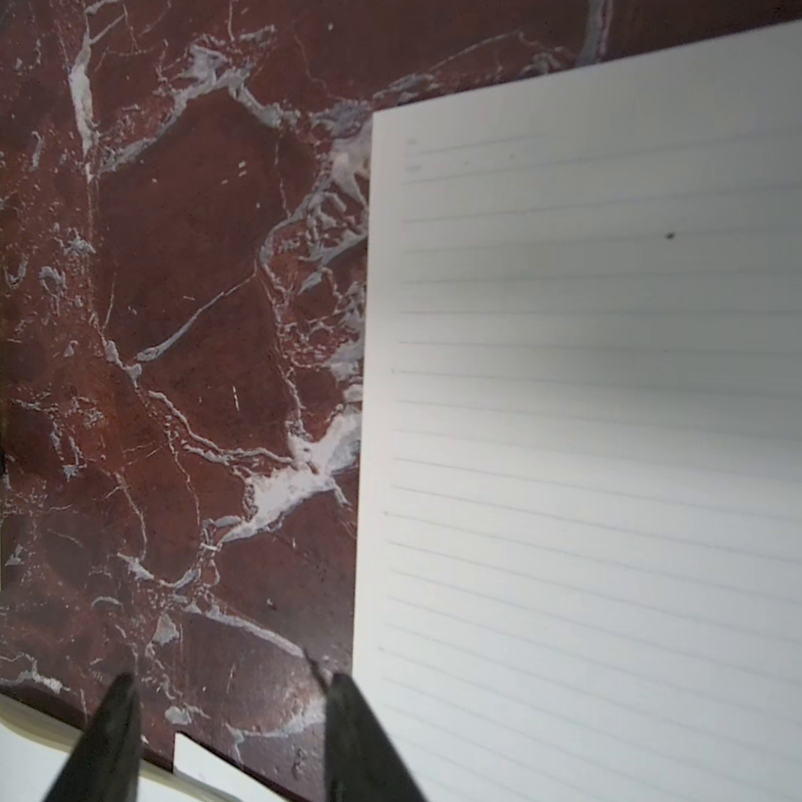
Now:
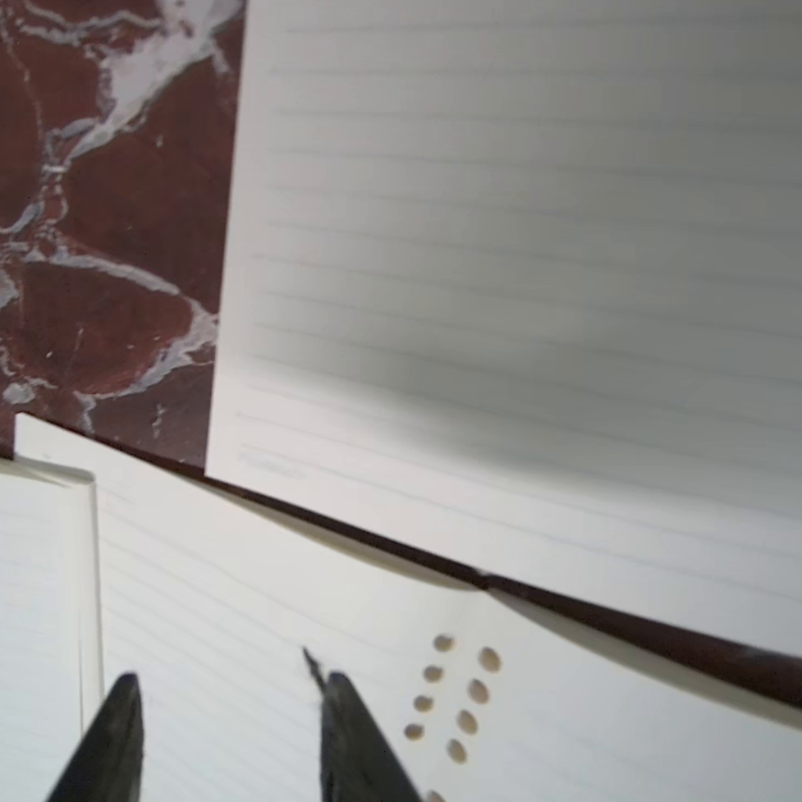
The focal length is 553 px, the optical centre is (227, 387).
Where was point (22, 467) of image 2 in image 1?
[181, 782]
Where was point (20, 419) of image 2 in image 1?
[179, 739]
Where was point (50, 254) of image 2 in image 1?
[205, 610]
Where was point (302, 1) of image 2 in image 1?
[403, 466]
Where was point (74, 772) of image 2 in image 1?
on the gripper
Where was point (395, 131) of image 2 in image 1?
[491, 573]
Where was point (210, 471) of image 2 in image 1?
out of view
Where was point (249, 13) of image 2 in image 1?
[361, 468]
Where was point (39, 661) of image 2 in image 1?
out of view
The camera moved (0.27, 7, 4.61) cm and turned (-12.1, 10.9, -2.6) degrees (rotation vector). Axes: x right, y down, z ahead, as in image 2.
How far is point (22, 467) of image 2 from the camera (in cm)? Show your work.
In image 1: (181, 782)
Lens distortion: small, but non-square pixels can throw off triangulation
Estimated depth ≈ 19.2 cm
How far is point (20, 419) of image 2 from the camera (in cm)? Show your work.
In image 1: (179, 739)
Lens distortion: small, but non-square pixels can throw off triangulation
Estimated depth ≈ 18.7 cm
